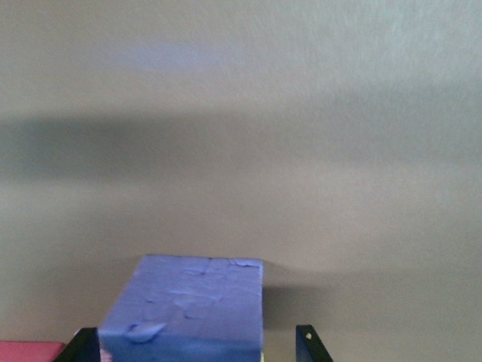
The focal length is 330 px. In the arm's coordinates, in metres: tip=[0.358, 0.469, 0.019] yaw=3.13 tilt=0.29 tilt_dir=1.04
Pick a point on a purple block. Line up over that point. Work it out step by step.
Purple block: pixel (181, 333)
Spot straight below the gripper: (199, 330)
Error right in the image ≈ 0.001 m
Error up in the image ≈ 0.028 m
Image right, in the arm's axes = (cos(yaw), sin(yaw)) = (cos(3.13), sin(3.13)) = (-1.000, 0.012)
Image up, in the arm's axes = (-sin(yaw), cos(yaw)) = (-0.012, -1.000)
Move = error right × image right + error up × image up = 0.001 × (-1.000, 0.012) + 0.028 × (-0.012, -1.000) = (-0.001, -0.028) m
Goal = tip + move = (0.358, 0.469) + (-0.001, -0.028) = (0.357, 0.441) m
Distance to move = √((-0.001)² + (-0.028)²) = 0.028 m
Lined up before moving (within 0.02 m)? 0.028 ≥ 0.02, so no
